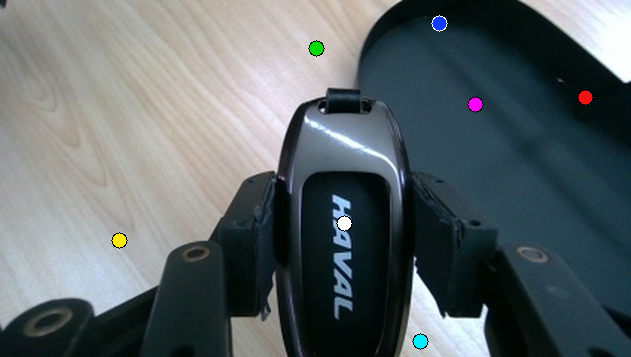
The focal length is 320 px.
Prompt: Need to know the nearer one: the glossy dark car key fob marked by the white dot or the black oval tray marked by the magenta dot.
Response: glossy dark car key fob

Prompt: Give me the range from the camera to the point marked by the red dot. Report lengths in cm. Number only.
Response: 24.0

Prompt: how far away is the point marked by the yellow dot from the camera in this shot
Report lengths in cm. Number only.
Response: 22.2

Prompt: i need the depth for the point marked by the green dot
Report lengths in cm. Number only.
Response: 25.8

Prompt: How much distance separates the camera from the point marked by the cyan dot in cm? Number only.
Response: 20.7

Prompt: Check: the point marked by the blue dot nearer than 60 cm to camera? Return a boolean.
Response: true

